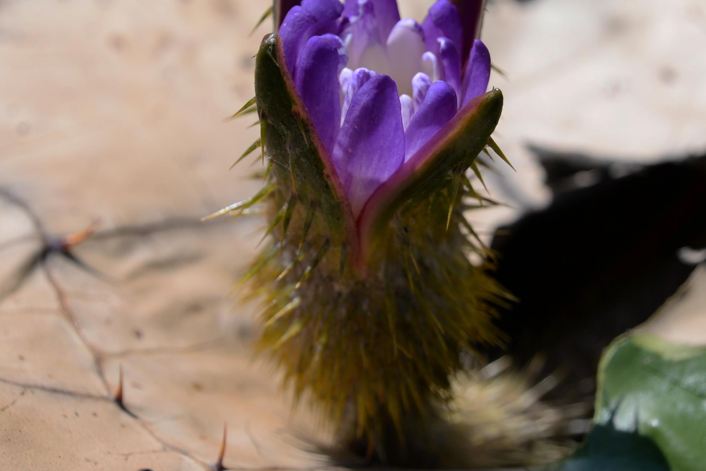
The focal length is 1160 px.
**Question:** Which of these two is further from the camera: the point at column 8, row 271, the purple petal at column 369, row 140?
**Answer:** The point at column 8, row 271.

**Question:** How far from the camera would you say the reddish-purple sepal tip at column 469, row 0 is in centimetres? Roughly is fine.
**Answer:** 18 centimeters.

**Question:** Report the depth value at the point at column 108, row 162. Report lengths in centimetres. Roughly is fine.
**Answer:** 23 centimeters.

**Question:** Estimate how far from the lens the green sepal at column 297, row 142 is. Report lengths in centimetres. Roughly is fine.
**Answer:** 16 centimeters.

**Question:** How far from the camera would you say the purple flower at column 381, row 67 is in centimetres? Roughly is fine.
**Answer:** 18 centimeters.

